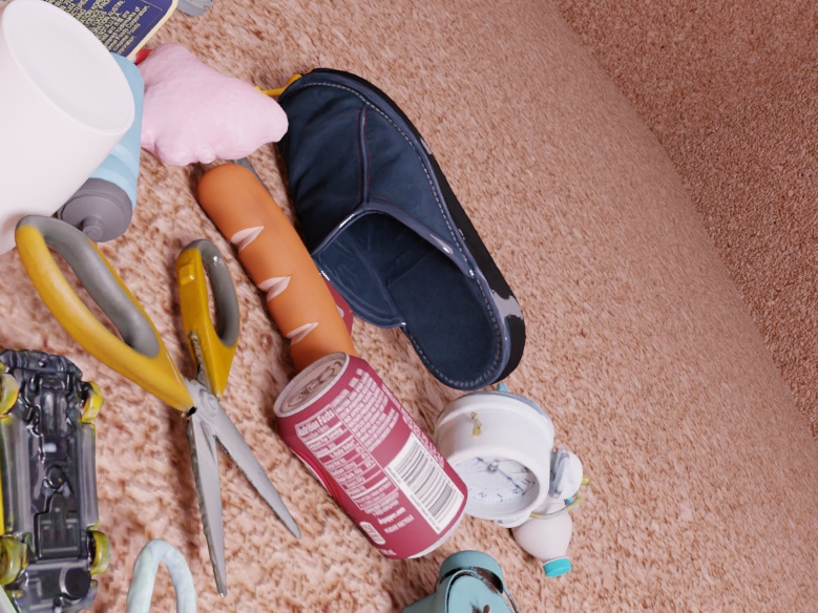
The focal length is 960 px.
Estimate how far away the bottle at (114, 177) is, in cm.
50.7
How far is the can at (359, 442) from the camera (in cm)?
54.1
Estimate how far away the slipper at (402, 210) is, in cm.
65.6
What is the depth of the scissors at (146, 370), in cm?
46.4
